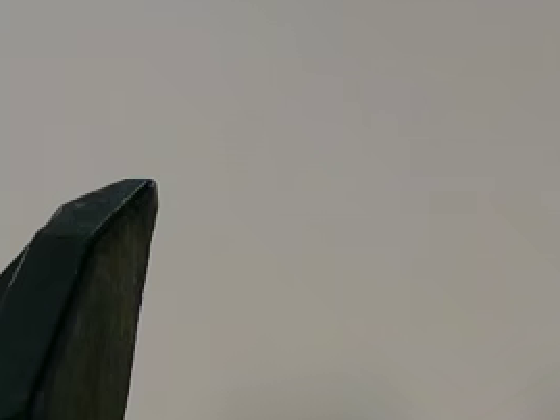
Need depth of point <90, 75> from the camera.
A: 49.1 cm
B: 20.9 cm
C: 32.0 cm
D: 75.3 cm
C
Determine whether point <300, 391> is positioned farther from the camera than point <146, 200>.
A: Yes
B: No
A
So which is further, point <119, 204> or point <232, 310>?
A: point <232, 310>
B: point <119, 204>
A
What depth does the camera see point <26, 277> at?
A: 4.2 cm
B: 9.0 cm
B
